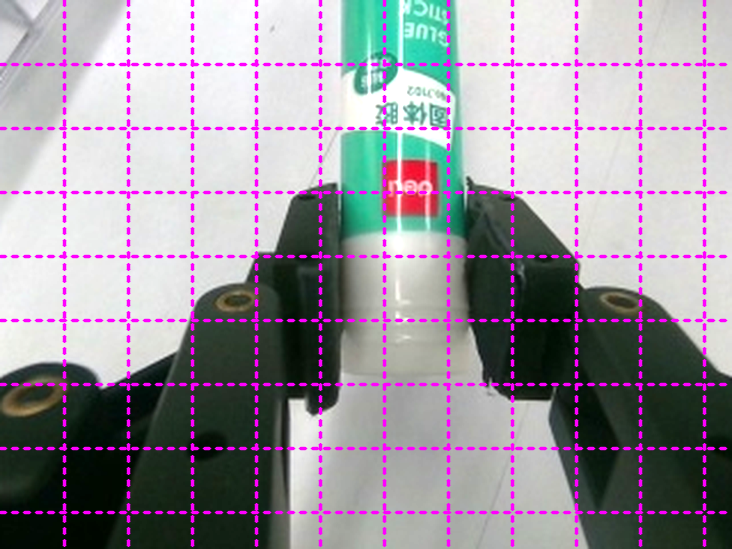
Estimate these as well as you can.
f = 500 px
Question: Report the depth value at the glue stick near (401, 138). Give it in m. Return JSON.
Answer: {"result_m": 0.084}

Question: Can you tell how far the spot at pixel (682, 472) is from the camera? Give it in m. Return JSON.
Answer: {"result_m": 0.048}

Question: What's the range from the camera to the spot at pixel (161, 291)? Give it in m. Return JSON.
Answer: {"result_m": 0.157}

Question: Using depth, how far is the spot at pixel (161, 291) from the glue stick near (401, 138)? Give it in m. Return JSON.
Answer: {"result_m": 0.106}

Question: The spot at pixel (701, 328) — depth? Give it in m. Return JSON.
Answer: {"result_m": 0.162}

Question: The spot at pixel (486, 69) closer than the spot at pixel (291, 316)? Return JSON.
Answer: {"result": false}

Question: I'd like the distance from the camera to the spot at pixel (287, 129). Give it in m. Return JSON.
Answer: {"result_m": 0.170}

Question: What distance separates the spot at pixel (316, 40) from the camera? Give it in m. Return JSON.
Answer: {"result_m": 0.178}

